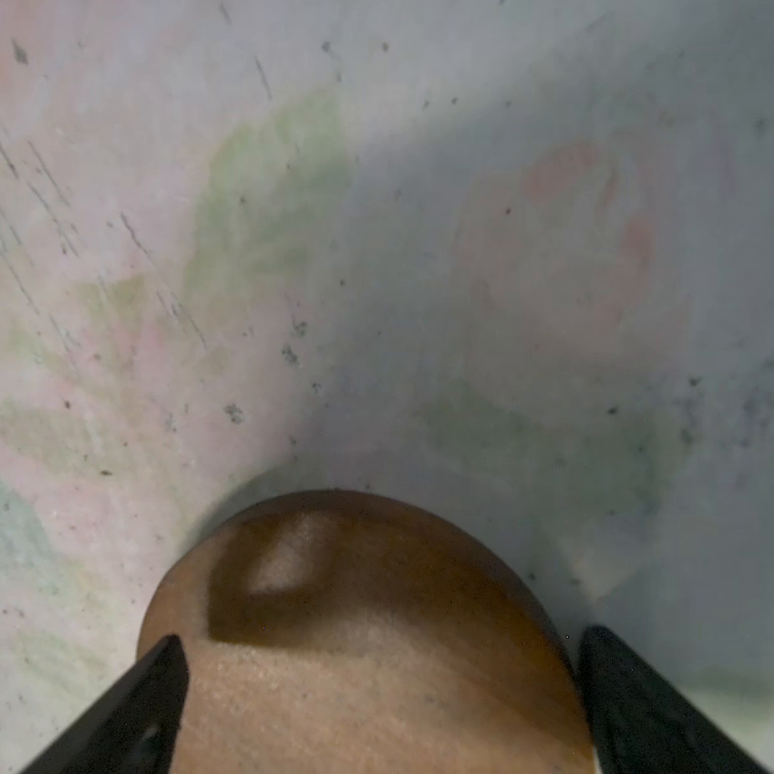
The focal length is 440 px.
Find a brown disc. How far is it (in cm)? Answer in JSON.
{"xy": [373, 654], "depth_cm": 9.2}
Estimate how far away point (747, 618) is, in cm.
8.6
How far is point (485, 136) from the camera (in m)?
0.08
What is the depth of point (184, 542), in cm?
11.2
